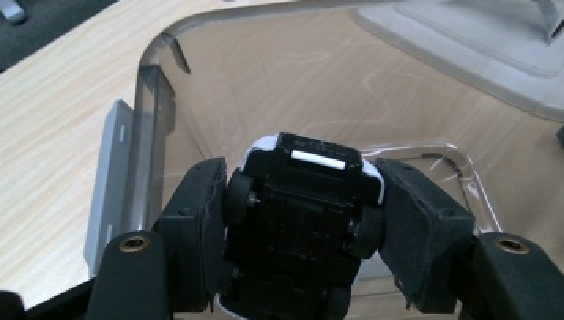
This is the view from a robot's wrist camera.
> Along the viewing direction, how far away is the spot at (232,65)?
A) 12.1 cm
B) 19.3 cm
B)
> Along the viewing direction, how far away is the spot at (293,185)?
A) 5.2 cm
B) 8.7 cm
B)
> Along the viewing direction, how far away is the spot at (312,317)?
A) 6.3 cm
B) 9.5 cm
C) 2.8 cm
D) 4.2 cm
B)
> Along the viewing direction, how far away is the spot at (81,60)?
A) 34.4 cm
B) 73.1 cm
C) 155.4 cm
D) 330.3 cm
A)
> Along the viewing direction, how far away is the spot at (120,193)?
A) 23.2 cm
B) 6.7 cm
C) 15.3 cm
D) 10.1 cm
C)
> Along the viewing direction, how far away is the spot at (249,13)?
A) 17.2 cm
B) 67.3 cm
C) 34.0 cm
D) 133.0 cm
A)
